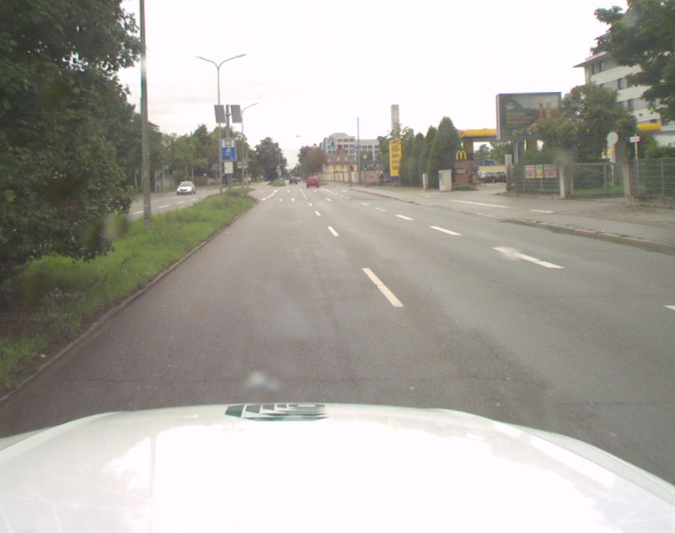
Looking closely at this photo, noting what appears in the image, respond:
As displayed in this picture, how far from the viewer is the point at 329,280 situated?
9165 mm

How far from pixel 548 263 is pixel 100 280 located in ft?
25.8

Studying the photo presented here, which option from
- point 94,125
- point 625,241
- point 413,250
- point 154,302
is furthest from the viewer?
point 625,241

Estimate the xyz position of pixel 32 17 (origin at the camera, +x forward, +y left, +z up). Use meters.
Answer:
(4.50, 2.50, 1.99)

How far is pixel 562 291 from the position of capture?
8.65 meters

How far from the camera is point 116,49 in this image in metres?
5.90

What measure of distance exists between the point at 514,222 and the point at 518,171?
13.0 metres

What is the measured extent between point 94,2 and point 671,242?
1291 centimetres

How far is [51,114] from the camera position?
4.84m

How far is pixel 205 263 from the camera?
10830 mm

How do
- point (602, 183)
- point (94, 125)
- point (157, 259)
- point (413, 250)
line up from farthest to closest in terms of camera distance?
point (602, 183) > point (413, 250) > point (157, 259) > point (94, 125)

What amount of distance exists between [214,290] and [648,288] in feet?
19.5

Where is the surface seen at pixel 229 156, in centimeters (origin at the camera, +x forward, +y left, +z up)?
(3890, 723, 709)

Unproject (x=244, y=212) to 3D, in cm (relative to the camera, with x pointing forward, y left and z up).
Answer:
(2622, 416, 233)

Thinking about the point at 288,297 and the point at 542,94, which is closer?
the point at 288,297

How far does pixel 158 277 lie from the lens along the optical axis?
8932 millimetres

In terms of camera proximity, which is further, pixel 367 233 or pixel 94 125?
pixel 367 233

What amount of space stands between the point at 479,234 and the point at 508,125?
2243 cm

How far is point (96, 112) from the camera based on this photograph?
570 cm

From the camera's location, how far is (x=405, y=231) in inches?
705

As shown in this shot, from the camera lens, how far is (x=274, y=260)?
11330 millimetres

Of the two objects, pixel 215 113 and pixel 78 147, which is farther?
pixel 215 113

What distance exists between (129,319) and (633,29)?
18.3 metres
